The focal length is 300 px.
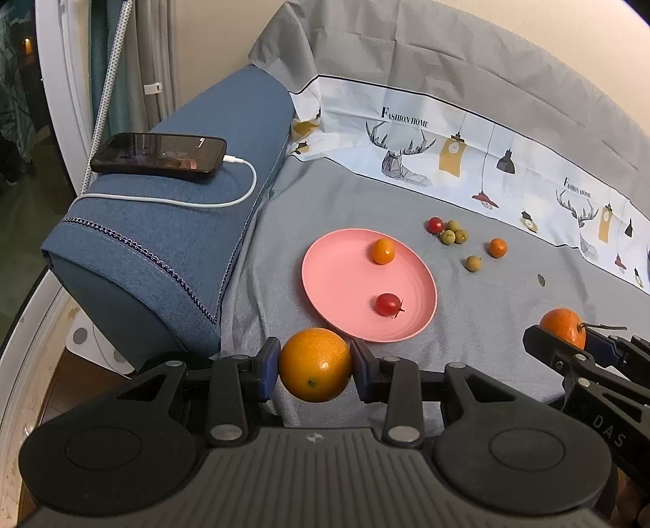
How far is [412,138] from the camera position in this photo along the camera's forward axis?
670 millimetres

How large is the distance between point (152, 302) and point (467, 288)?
1.497 feet

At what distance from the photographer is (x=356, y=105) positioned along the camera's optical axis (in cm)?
65.6

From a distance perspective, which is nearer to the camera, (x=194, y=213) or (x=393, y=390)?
(x=393, y=390)

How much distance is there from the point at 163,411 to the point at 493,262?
0.593 m

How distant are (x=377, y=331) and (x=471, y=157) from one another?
1.909 feet

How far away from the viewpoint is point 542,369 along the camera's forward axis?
37.0 centimetres

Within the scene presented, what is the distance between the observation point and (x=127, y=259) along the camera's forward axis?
21.8 centimetres

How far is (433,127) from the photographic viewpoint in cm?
64.7

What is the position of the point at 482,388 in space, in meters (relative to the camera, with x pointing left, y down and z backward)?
(-0.052, 0.037, -0.080)

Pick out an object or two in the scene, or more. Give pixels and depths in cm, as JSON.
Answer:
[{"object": "charging phone", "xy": [158, 155], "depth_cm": 28.7}, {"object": "pink plate", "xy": [345, 280], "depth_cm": 42.8}, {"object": "blue bolster", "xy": [170, 235], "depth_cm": 25.6}, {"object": "small orange kumquat", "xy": [383, 251], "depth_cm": 44.6}, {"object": "red cherry tomato", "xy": [388, 304], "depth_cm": 38.9}, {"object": "mandarin", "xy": [562, 326], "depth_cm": 13.6}]

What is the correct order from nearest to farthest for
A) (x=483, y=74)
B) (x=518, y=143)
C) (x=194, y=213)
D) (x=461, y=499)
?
(x=461, y=499), (x=194, y=213), (x=483, y=74), (x=518, y=143)

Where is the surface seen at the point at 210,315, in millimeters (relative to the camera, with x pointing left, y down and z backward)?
(112, 45, -301)

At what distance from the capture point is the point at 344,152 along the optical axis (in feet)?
2.151

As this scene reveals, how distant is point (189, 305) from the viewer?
0.855ft

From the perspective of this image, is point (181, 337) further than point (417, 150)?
No

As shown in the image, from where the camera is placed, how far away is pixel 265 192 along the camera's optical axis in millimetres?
517

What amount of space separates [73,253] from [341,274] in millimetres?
340
